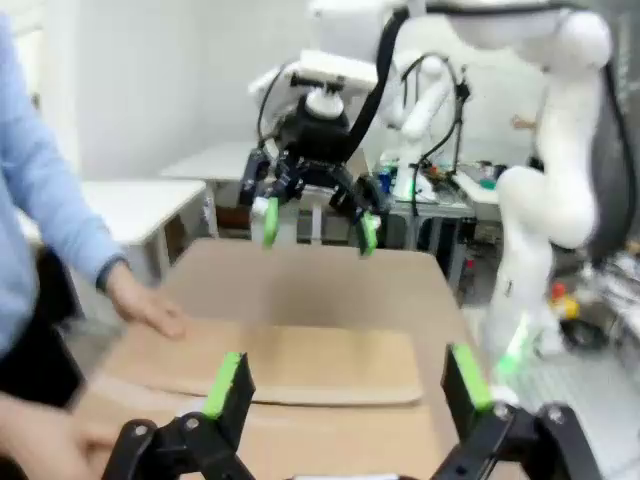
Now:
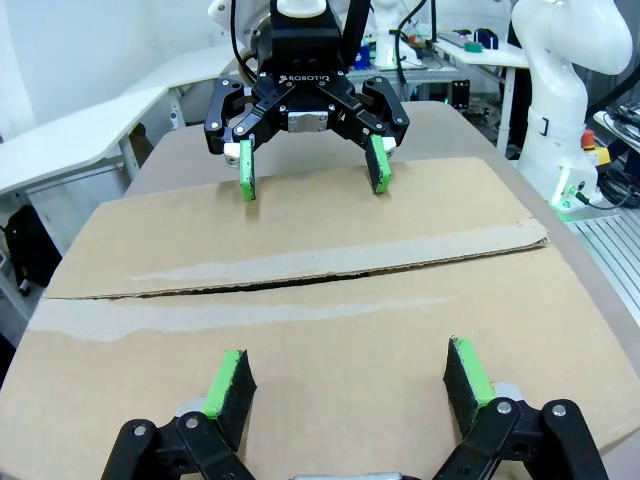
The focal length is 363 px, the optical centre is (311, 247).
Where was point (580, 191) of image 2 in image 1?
[534, 344]
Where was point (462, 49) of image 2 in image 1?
[477, 185]
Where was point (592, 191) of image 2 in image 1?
[548, 343]
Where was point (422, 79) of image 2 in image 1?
[433, 213]
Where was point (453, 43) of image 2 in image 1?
[471, 177]
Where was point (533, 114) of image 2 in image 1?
[501, 273]
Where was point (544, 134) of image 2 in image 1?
[506, 293]
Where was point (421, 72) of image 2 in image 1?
[433, 206]
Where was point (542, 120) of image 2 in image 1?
[507, 281]
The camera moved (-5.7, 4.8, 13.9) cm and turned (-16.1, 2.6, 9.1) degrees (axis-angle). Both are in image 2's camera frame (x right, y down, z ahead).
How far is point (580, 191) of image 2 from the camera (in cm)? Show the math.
Match in image 1: (534, 344)
Lens distortion: too large to triangulate
Depth by eye ~ 54.3 cm
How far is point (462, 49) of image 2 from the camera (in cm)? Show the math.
Match in image 1: (477, 185)
Lens distortion: too large to triangulate
Depth by eye ~ 180.4 cm
